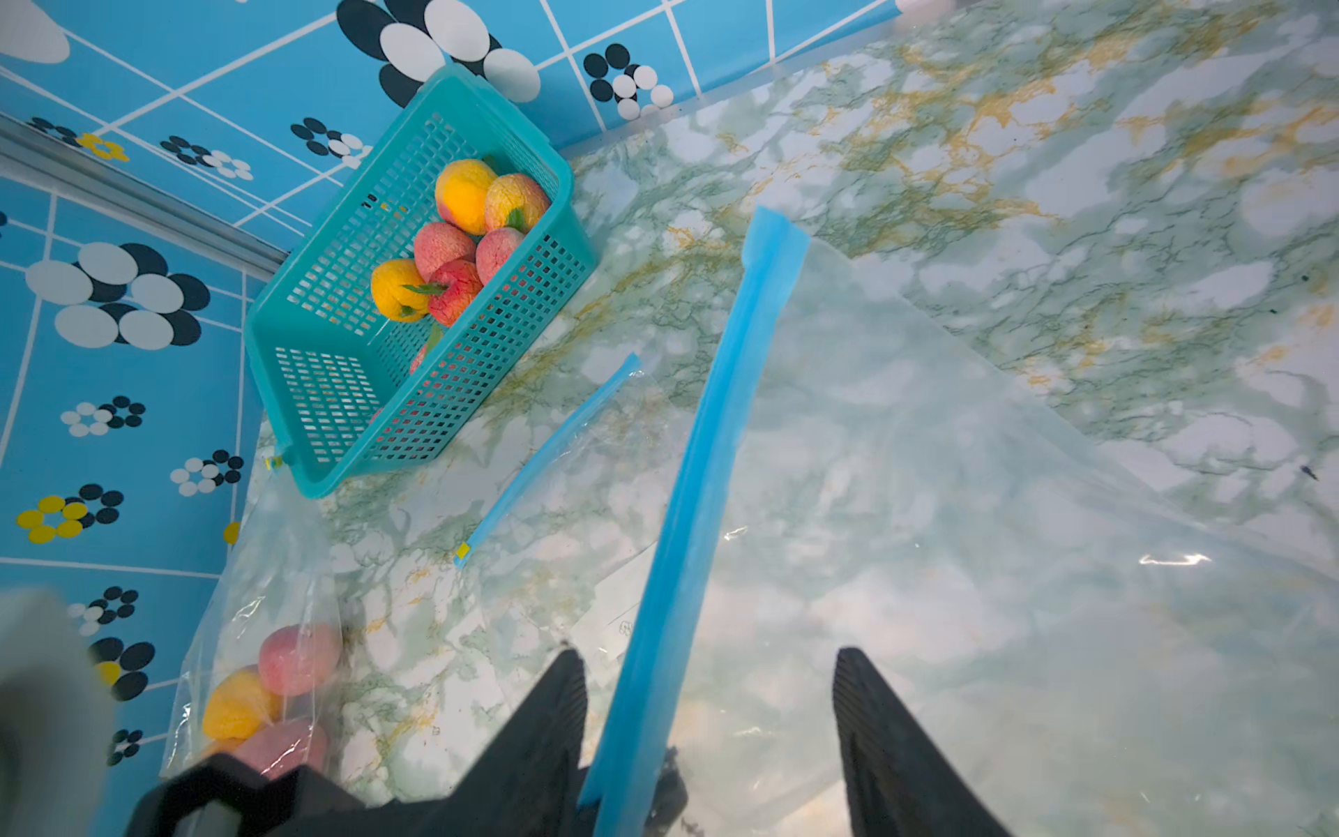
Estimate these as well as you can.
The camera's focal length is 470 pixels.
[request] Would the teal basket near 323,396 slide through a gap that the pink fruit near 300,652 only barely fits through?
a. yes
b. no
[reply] b
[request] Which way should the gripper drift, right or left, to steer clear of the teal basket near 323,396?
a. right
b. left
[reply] a
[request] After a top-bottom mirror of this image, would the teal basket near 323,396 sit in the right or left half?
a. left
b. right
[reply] a
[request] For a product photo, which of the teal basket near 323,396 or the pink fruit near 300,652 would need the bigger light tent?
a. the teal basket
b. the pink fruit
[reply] a
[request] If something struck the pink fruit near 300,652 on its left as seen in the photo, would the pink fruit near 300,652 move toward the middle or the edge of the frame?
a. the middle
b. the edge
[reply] a
